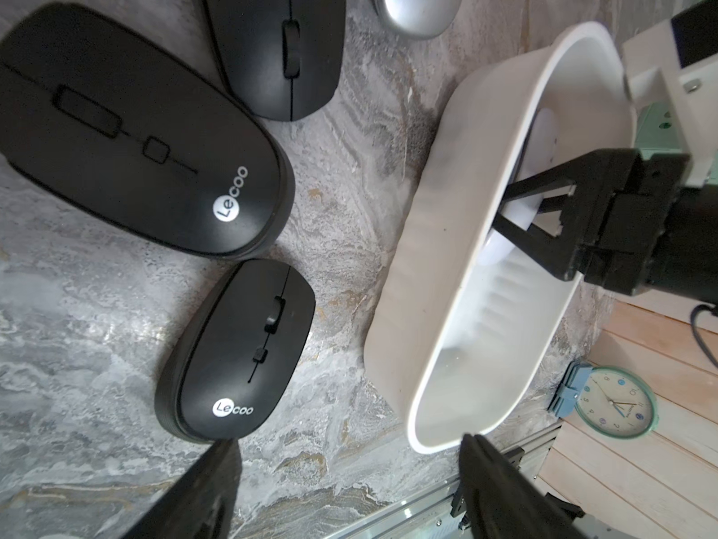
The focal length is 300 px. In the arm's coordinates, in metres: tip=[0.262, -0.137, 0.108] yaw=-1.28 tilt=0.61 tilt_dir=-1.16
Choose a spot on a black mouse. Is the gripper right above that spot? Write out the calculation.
Black mouse: pixel (116, 128)
Where the gripper would land: (269, 338)
Error right in the image ≈ -0.039 m
Error up in the image ≈ 0.087 m
Image right, in the arm's axes = (cos(yaw), sin(yaw)) = (cos(-1.28), sin(-1.28)) = (0.287, -0.958)
Image up, in the arm's axes = (-sin(yaw), cos(yaw)) = (0.958, 0.287)
Move = error right × image right + error up × image up = -0.039 × (0.287, -0.958) + 0.087 × (0.958, 0.287) = (0.072, 0.062) m
Target = tip + move = (0.262, -0.137) + (0.072, 0.062) = (0.334, -0.075) m
Length of the move = √(0.072² + 0.062²) = 0.095 m
Lined up (within 0.02 m)? 0.095 ≥ 0.02, so no
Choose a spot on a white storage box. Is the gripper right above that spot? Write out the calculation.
White storage box: pixel (463, 328)
Where the gripper would land: (269, 338)
Error right in the image ≈ 0.194 m
Error up in the image ≈ -0.075 m (measured in the arm's xy plane; from this camera angle, the point appears above the landing spot)
Image right, in the arm's axes = (cos(yaw), sin(yaw)) = (cos(-1.28), sin(-1.28)) = (0.287, -0.958)
Image up, in the arm's axes = (-sin(yaw), cos(yaw)) = (0.958, 0.287)
Move = error right × image right + error up × image up = 0.194 × (0.287, -0.958) + (-0.075) × (0.958, 0.287) = (-0.016, -0.207) m
Target = tip + move = (0.262, -0.137) + (-0.016, -0.207) = (0.246, -0.344) m
Length of the move = √((-0.016)² + (-0.207)²) = 0.208 m
Lined up (within 0.02 m)? 0.208 ≥ 0.02, so no
